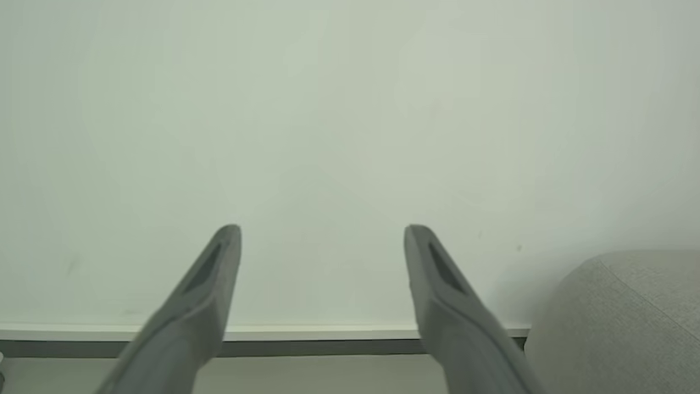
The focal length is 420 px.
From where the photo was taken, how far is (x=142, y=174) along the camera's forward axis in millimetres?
569

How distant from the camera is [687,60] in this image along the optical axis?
2.274ft

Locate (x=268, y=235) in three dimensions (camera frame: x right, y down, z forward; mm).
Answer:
(-131, 61, 650)

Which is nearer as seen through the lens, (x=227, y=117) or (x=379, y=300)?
(x=227, y=117)

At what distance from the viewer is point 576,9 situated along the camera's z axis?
625mm

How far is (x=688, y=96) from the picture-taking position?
72.0 cm

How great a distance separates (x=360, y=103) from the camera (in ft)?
1.991

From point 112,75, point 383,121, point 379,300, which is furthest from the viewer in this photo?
point 379,300

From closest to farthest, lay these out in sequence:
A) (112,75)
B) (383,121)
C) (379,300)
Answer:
(112,75), (383,121), (379,300)

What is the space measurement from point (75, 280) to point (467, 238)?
65.5 cm

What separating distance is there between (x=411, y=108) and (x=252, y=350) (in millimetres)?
498

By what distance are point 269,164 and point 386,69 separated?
21.3 centimetres

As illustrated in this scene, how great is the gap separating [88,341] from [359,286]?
473 millimetres

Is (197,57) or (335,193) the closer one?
(197,57)

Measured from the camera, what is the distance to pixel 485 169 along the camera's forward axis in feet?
2.282

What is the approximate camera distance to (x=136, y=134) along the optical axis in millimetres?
548

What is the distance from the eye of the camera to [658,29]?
2.177 feet

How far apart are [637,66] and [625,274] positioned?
0.331m

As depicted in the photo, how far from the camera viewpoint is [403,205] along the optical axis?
2.254ft

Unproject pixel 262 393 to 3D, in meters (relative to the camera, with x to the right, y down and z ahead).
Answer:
(-0.148, 0.333, 0.666)

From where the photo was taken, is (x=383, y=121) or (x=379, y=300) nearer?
(x=383, y=121)

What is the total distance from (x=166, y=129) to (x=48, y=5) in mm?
193

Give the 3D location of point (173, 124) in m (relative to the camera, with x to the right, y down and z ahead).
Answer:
(-0.242, -0.100, 0.555)
